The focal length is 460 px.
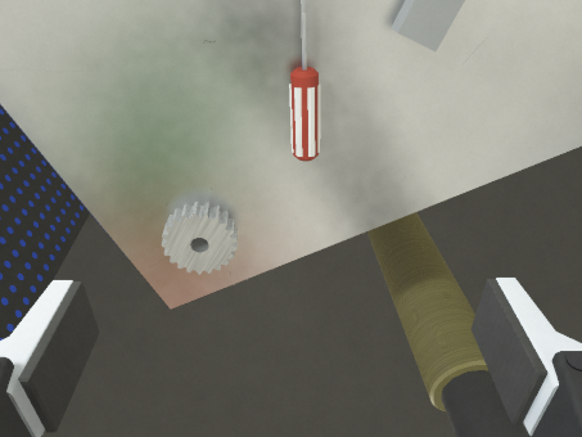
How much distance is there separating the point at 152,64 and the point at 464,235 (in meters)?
1.362

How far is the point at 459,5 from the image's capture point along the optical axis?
291 mm

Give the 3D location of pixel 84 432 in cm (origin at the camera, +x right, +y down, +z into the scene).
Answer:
(-84.4, 87.5, 188.9)

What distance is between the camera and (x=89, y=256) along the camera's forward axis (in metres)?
1.430

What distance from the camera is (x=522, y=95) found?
0.344 metres

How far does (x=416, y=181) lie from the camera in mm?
377

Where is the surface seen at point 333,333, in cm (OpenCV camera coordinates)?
(15.8, 42.5, 169.1)

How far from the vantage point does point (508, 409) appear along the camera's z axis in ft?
0.347

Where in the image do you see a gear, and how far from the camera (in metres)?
(198, 248), 0.381 metres

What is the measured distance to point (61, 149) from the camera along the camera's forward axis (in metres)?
0.341

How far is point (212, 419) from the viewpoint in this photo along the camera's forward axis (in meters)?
1.909

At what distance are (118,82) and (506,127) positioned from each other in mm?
290

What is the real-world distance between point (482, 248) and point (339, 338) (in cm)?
60.3

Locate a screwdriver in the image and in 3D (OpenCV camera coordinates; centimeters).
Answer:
[305,103], at (1.0, -7.8, 31.5)

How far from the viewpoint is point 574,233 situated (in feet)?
4.993
